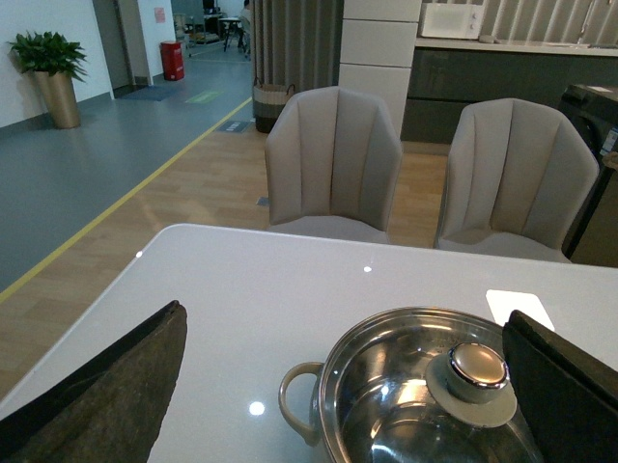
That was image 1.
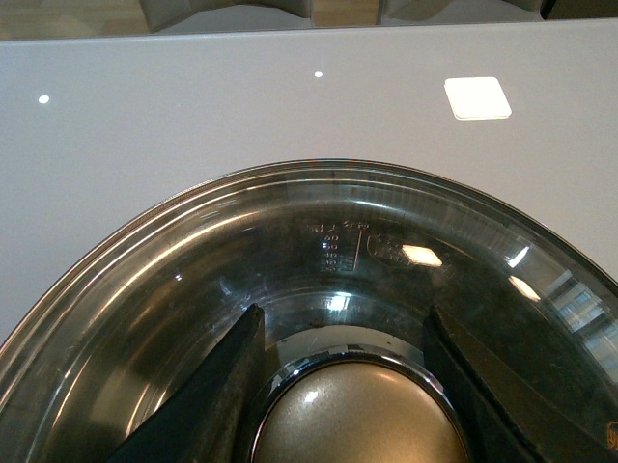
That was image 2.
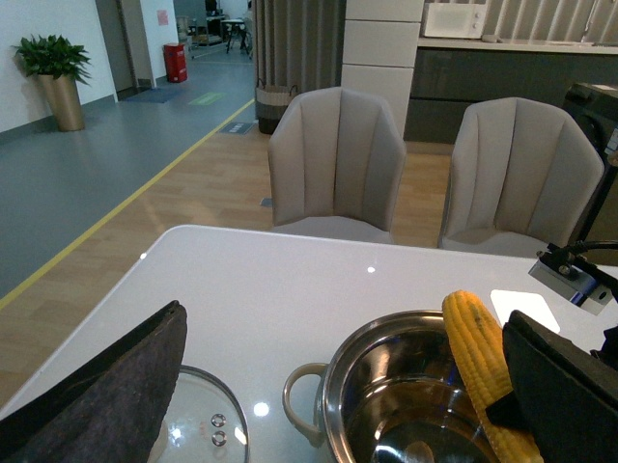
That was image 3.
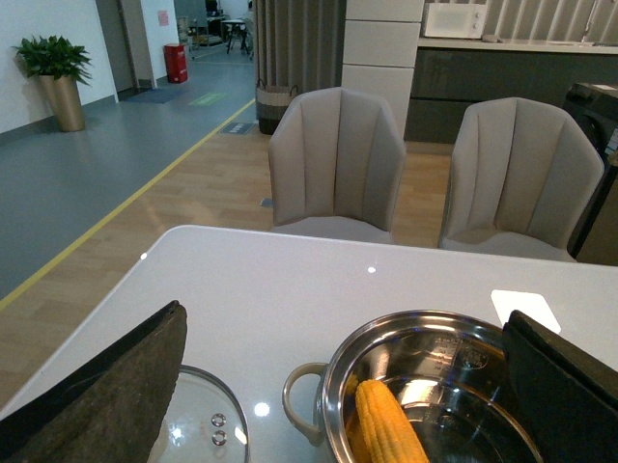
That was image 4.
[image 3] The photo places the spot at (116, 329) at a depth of 2 feet.
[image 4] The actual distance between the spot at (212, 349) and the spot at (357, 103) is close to 4 feet.
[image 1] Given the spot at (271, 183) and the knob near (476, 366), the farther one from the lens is the spot at (271, 183).
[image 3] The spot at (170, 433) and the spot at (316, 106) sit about 4 feet from each other.
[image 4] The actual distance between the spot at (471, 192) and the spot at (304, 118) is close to 2 feet.
